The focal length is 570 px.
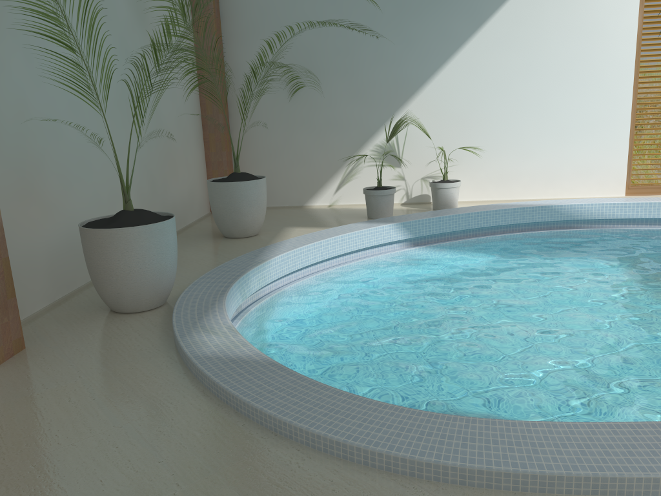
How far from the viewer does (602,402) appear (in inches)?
122

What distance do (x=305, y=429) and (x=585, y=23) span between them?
701 cm

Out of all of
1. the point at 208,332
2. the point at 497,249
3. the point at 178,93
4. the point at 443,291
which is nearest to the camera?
the point at 208,332

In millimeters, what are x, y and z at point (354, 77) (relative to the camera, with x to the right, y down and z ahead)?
(320, -2308, 7767)

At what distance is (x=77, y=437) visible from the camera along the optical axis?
2506 millimetres

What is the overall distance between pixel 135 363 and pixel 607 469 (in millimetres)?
2420

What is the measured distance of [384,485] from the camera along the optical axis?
82.2 inches

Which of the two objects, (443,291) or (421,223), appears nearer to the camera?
(443,291)

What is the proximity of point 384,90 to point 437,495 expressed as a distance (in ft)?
21.3

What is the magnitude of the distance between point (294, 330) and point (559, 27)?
561cm

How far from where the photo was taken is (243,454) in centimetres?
232

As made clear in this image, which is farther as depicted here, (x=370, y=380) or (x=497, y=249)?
(x=497, y=249)

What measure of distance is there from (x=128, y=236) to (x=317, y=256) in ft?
7.38

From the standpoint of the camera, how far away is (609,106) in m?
7.52

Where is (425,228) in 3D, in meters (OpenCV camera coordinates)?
(1.11, -0.22, 6.65)

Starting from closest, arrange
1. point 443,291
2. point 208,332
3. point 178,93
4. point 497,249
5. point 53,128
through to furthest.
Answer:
1. point 208,332
2. point 53,128
3. point 443,291
4. point 497,249
5. point 178,93

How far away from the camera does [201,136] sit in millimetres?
7788

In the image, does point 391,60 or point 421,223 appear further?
point 391,60

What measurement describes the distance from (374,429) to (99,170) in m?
3.81

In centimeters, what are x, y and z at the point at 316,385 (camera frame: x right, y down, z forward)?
(-7, 65, 271)

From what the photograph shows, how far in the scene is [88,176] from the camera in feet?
16.0

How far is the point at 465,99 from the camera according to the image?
25.2ft

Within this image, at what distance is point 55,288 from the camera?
4376 millimetres
